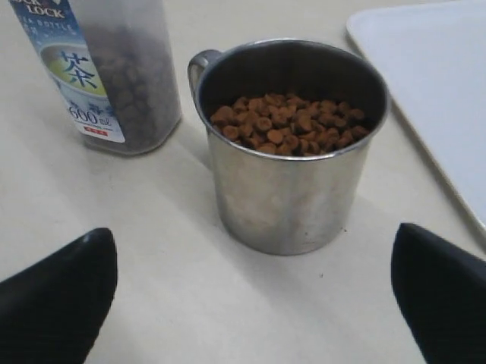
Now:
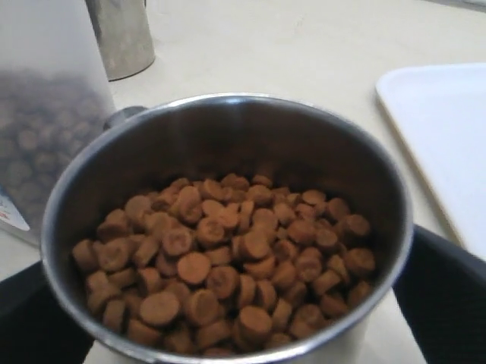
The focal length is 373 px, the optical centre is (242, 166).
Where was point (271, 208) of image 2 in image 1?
[306, 109]
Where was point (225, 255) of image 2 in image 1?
[289, 131]
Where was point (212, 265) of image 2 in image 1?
[283, 135]
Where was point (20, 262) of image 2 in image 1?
[116, 164]
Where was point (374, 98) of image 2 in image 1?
[345, 34]
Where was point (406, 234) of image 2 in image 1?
[384, 109]
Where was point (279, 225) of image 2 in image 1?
[312, 118]
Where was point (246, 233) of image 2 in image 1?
[297, 120]
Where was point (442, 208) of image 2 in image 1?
[397, 113]
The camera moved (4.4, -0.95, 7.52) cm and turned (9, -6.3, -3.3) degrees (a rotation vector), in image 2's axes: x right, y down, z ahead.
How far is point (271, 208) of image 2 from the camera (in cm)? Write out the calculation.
Same point in image 1: (306, 109)
Lens distortion: small
With the camera's turn undone = (306, 109) rotated by (-9, 6.3, 3.3) degrees = (350, 172)
Parallax in x = 350 - 271 = 79 px
Pixels from centre = 350 - 242 = 108 px
Depth = (focal length * move right - pixels from centre * move ahead) / parallax = (373 * 4.4 - 108 * 7.52) / 79 = (1641.2 - 812.16) / 79 = 829.04 / 79 = 10.5 cm
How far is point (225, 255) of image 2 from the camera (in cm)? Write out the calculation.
Same point in image 1: (289, 131)
Lens distortion: small
With the camera's turn undone = (289, 131) rotated by (-9, 6.3, 3.3) degrees = (332, 194)
Parallax in x = 332 - 225 = 107 px
Pixels from centre = 332 - 242 = 90 px
Depth = (focal length * move right - pixels from centre * move ahead) / parallax = (373 * 4.4 - 90 * 7.52) / 107 = (1641.2 - 676.8) / 107 = 964.4 / 107 = 9.0 cm
